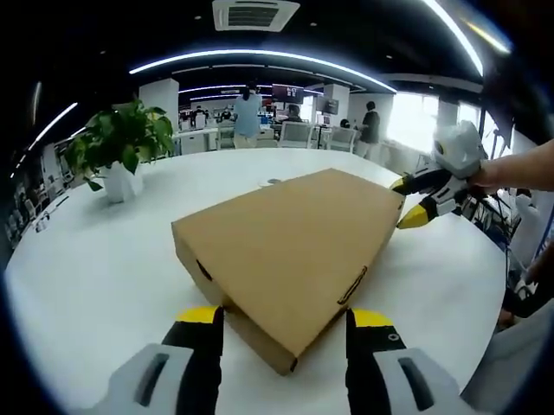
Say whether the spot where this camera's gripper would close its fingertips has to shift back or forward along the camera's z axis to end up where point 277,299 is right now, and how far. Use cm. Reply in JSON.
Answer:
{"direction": "back", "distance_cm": 3.2}

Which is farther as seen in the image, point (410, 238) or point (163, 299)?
point (410, 238)

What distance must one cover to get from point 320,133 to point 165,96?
4389 millimetres

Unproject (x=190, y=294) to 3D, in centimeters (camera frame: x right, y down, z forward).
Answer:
(-11.5, 8.4, 18.9)

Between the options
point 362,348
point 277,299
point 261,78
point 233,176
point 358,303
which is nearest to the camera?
point 362,348

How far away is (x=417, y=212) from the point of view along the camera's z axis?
8.14 inches

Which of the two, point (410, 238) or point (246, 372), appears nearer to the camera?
point (246, 372)

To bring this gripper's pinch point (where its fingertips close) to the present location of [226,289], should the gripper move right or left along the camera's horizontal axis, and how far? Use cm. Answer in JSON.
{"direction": "left", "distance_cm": 3.1}

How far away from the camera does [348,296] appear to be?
9.6cm

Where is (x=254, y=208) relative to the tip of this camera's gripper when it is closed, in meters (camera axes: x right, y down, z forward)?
(-0.025, -0.065, 0.037)

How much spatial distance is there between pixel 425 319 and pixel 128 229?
53.8 cm

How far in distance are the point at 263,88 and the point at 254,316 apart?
21.767 ft

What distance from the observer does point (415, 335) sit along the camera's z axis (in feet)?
0.482

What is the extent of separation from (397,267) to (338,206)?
0.534ft

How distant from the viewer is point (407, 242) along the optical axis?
305 mm

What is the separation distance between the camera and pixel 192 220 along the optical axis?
0.463ft

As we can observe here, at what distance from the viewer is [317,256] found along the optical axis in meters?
0.121

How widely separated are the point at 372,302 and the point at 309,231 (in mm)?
139

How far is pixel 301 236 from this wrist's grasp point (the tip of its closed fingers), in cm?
4.6

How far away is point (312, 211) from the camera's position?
0.169 m

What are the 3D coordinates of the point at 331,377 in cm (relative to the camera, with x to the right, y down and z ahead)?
(4.2, 14.0, 12.1)

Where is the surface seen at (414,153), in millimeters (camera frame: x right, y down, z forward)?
(3224, -1807, 3477)

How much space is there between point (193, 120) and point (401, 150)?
18.681 ft

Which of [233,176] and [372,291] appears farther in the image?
[233,176]

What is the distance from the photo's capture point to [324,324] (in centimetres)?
8.1

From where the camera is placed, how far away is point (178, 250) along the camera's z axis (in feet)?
0.482

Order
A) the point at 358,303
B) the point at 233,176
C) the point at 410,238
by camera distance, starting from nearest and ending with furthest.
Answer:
the point at 358,303 < the point at 410,238 < the point at 233,176
